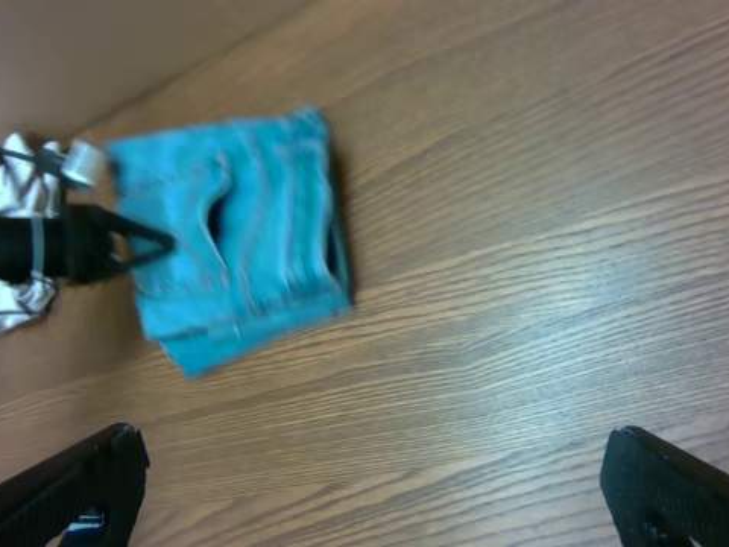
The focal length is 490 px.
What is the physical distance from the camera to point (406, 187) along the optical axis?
46.8 centimetres

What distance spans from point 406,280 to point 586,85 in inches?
8.95

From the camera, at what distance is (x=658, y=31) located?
399mm

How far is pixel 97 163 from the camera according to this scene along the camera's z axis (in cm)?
48.3

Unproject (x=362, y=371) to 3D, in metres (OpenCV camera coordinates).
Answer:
(-0.002, 0.087, 0.439)

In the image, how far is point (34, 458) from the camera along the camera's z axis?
0.60 m

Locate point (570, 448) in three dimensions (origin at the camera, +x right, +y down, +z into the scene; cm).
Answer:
(14.8, 12.6, 35.0)

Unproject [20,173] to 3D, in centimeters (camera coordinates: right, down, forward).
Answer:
(-47.6, -13.8, 68.5)

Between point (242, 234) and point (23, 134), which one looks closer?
point (242, 234)

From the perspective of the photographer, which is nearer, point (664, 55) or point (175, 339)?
point (664, 55)

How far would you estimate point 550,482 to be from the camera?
351mm

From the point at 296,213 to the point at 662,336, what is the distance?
307mm

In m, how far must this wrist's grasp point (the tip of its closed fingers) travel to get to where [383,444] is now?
0.34

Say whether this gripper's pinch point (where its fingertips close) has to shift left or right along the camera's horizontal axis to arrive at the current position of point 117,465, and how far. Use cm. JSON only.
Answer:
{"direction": "left", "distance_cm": 4.5}

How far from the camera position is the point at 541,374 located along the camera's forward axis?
0.37 metres

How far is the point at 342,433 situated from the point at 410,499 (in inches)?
3.13

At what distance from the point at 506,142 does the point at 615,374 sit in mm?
214

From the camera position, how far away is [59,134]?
74.8cm

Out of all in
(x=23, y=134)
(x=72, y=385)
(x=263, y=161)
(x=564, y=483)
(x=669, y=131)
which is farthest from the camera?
(x=23, y=134)

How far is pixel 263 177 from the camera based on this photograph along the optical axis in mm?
461

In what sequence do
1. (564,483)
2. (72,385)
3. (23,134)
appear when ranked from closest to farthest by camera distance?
(564,483) → (72,385) → (23,134)

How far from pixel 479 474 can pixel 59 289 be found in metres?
0.59

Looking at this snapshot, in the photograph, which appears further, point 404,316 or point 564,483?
point 404,316

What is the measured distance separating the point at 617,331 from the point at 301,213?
0.28 m

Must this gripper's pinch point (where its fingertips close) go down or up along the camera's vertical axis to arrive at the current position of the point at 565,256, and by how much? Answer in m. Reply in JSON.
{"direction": "up", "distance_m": 0.048}

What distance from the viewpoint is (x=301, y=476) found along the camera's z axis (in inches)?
17.30

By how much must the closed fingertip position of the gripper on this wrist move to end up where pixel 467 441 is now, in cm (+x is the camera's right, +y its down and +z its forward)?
(7.9, 9.7, 28.9)
